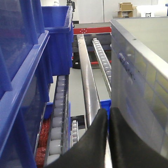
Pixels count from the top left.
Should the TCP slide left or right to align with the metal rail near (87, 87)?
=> I'd say left.
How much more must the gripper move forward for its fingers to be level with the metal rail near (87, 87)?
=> It's 36.0 centimetres.
